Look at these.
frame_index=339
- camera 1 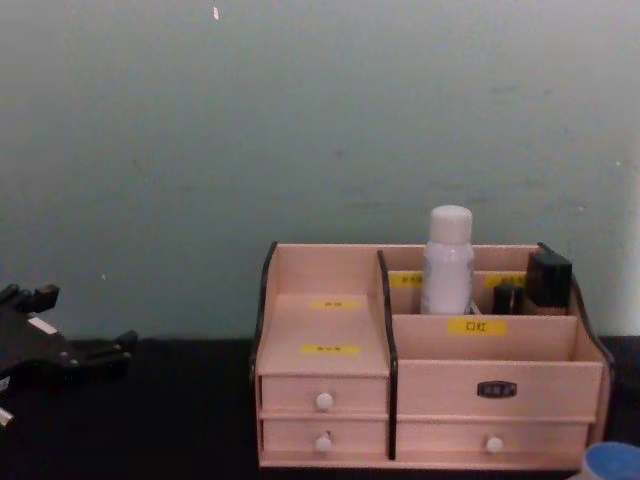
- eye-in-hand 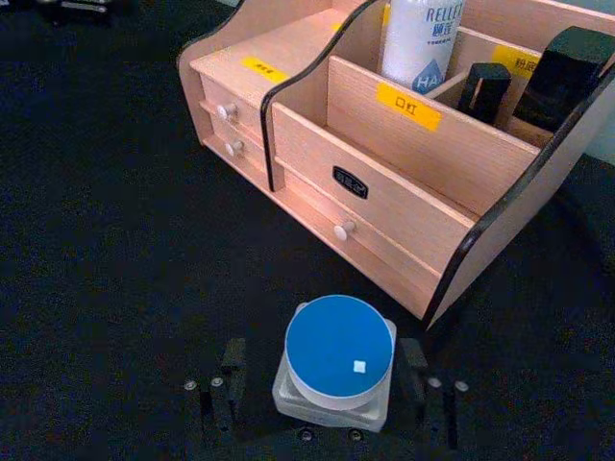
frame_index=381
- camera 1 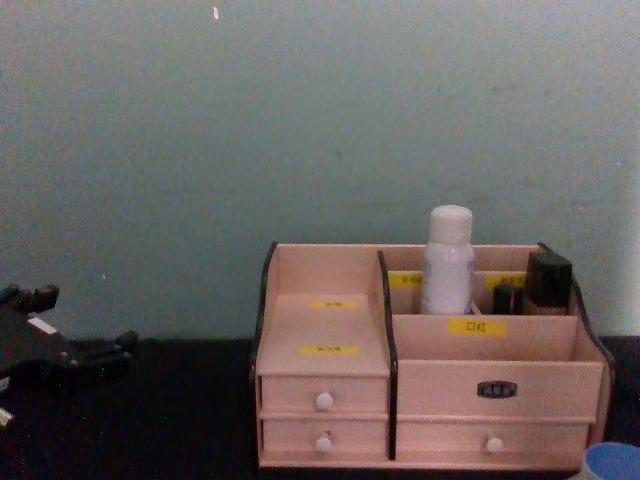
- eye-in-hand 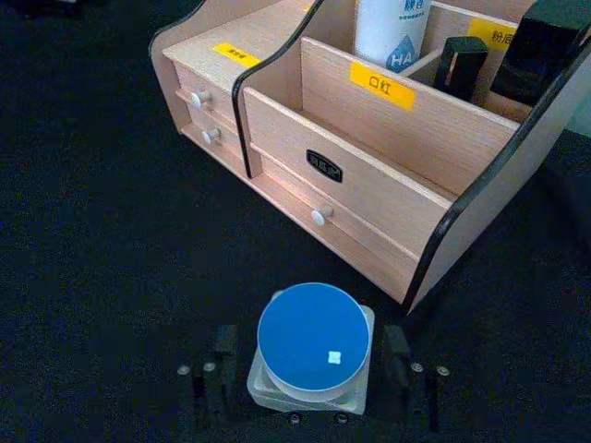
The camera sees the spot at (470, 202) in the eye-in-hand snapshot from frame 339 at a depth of 0.25 metres.
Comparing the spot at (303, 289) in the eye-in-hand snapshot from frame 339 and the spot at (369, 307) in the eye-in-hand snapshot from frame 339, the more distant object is the spot at (303, 289) in the eye-in-hand snapshot from frame 339.
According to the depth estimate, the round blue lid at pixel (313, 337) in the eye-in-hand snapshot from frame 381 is 0.16 metres from the camera.
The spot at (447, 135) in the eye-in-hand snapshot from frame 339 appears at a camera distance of 0.23 metres.
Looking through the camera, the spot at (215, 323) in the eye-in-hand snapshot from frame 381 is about 0.24 metres away.
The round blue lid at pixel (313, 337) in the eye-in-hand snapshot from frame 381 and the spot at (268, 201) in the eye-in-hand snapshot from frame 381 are 0.16 metres apart.
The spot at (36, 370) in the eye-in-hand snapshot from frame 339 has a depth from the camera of 0.24 metres.
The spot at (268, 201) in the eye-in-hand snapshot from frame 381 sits 0.30 metres from the camera.
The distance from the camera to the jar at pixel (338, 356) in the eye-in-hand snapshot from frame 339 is 0.17 metres.
